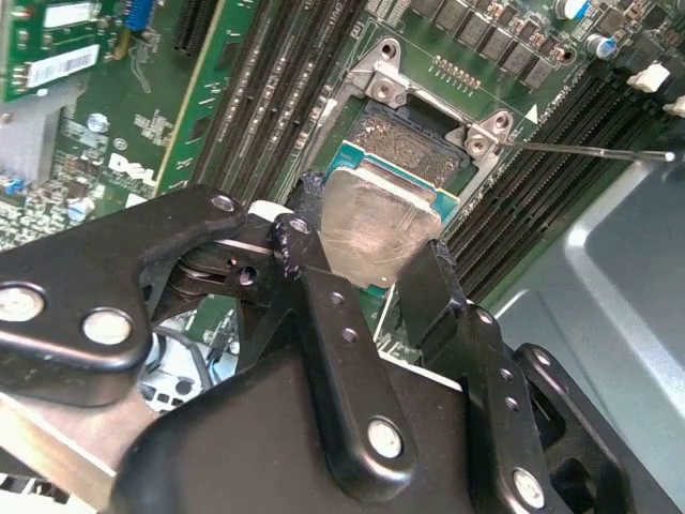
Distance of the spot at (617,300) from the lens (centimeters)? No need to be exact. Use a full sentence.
Measured from the camera, the spot at (617,300) is 17 centimeters away.
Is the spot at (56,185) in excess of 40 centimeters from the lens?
no
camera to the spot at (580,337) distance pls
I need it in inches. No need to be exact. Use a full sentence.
Seen from the camera, the spot at (580,337) lies at a depth of 7 inches.
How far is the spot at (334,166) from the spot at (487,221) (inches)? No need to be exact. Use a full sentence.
Going straight from the spot at (334,166) to the spot at (487,221) covers 4 inches.
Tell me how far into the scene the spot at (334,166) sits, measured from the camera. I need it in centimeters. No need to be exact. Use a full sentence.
The distance between the lens and the spot at (334,166) is 14 centimeters.
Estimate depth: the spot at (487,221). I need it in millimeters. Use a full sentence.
The spot at (487,221) has a depth from the camera of 203 millimeters.
